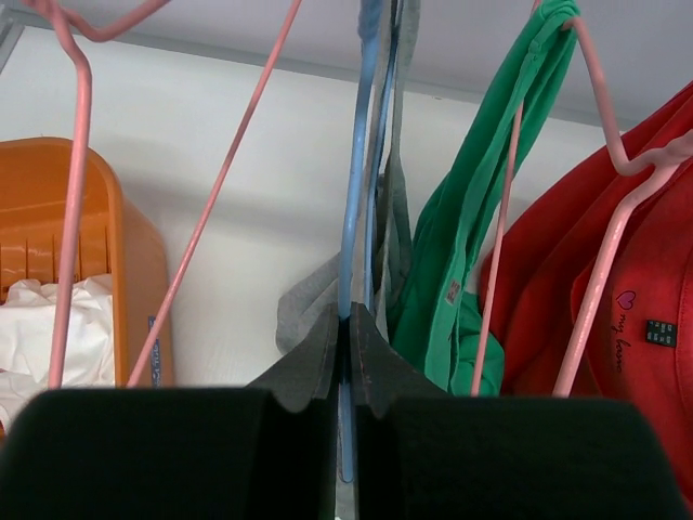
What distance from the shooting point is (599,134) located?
0.613 meters

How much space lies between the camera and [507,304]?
1.529 ft

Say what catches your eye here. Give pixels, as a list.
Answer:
- blue hanger (353, 217)
- pink hanger (496, 249)

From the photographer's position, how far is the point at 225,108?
0.599m

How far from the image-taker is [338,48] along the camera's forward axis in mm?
593

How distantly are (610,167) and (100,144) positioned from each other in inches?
24.09

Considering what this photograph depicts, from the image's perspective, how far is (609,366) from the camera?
0.927 ft

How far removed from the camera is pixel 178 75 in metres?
0.614

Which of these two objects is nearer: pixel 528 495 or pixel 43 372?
pixel 528 495

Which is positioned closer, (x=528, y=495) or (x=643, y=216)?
(x=528, y=495)

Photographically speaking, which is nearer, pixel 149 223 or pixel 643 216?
pixel 643 216

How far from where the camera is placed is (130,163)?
22.53 inches

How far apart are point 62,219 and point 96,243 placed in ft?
0.168

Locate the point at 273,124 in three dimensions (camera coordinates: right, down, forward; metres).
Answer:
(-0.105, -0.200, 0.595)

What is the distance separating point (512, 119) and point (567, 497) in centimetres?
27.0

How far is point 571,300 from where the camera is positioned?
347mm

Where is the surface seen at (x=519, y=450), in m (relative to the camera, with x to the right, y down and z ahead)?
(0.013, 0.014, 0.031)

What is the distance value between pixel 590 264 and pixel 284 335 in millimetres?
323
